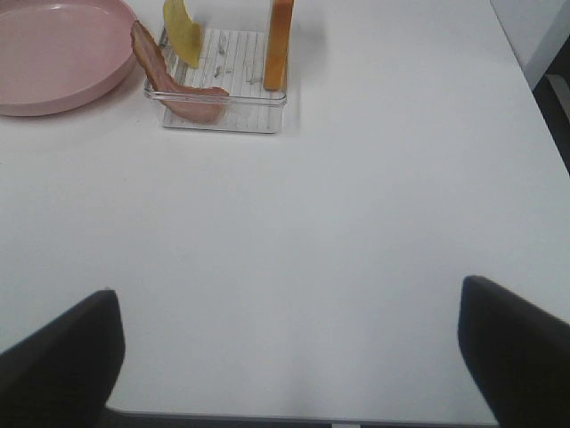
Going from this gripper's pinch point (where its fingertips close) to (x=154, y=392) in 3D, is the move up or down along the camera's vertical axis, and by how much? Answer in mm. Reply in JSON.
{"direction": "down", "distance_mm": 102}

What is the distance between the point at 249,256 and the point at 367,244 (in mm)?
102

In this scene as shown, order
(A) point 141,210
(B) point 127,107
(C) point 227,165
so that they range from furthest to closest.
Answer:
1. (B) point 127,107
2. (C) point 227,165
3. (A) point 141,210

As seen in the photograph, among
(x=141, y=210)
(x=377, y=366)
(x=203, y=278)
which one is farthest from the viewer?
(x=141, y=210)

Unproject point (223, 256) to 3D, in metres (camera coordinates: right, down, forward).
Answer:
(-0.051, 0.049, 0.370)

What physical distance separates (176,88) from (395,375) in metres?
0.327

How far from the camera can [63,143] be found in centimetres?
43.0

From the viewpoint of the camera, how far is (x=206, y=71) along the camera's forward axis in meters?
0.503

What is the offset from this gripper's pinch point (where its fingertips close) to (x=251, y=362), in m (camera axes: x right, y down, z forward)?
(-0.024, 0.088, 0.202)

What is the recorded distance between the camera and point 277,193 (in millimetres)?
411

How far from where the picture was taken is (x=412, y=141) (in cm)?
45.9

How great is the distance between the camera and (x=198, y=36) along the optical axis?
53.3cm

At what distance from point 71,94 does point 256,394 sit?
0.322 meters

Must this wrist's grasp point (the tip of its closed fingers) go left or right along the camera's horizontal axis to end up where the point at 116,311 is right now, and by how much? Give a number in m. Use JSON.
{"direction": "left", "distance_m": 0.044}

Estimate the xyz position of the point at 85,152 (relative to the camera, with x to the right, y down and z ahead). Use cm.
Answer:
(-18.9, -4.2, 42.5)

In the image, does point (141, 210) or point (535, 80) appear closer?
point (141, 210)

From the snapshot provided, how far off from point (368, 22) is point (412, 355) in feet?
1.378

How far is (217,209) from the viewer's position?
0.397 meters

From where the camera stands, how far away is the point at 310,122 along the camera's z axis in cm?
46.7

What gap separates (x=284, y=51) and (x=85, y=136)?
0.699 feet

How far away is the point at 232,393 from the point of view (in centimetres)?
31.0

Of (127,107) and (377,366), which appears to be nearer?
(377,366)

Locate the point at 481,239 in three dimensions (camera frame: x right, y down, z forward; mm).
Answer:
(173, 37, 395)

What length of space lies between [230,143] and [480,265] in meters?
0.255

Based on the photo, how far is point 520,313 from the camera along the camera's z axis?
95 mm

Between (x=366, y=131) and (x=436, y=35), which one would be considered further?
(x=436, y=35)

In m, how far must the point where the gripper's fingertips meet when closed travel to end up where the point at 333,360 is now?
0.227
